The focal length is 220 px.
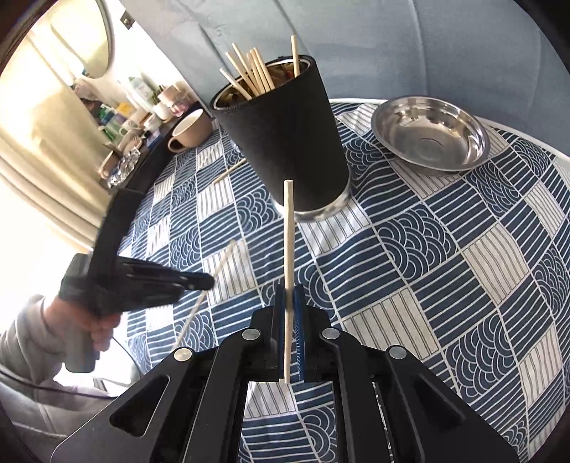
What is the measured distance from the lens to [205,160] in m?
0.440

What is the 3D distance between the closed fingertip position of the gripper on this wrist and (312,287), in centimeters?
10.1

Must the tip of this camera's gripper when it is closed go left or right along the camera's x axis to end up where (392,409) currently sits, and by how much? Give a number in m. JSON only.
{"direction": "right", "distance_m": 0.036}

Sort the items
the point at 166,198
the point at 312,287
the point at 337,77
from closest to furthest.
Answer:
1. the point at 312,287
2. the point at 337,77
3. the point at 166,198

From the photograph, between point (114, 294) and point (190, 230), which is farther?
point (190, 230)

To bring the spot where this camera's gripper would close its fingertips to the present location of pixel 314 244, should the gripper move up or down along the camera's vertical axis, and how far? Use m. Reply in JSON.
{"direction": "up", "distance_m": 0.028}

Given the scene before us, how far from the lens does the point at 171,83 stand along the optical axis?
0.485m

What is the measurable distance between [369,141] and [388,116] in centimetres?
4.9

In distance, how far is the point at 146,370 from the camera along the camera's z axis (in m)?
0.253

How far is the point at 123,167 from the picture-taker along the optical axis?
1.569ft

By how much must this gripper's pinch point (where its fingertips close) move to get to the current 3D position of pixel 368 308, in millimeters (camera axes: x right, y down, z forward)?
(79, 32, 63)

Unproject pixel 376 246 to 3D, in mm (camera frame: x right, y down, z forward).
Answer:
(96, 10, 218)

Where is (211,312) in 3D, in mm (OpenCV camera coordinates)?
(-95, 98, 260)

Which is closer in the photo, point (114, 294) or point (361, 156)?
point (114, 294)

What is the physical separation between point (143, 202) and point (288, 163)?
0.482 m

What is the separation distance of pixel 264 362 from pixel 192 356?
0.089ft

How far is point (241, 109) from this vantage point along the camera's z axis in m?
0.145

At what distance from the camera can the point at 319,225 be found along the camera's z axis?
10.09 inches

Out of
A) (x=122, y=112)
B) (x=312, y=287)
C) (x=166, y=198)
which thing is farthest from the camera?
(x=122, y=112)

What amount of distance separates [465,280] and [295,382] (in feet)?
0.653

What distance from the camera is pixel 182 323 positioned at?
0.883 ft

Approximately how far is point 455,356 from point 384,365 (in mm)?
150

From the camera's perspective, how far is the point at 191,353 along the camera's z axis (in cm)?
6.9

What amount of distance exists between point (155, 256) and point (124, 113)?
702mm

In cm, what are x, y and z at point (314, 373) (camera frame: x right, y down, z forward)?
(1.1, 5.1, 7.0)

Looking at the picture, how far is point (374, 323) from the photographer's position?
18.3 cm

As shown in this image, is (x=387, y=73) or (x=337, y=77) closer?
(x=387, y=73)
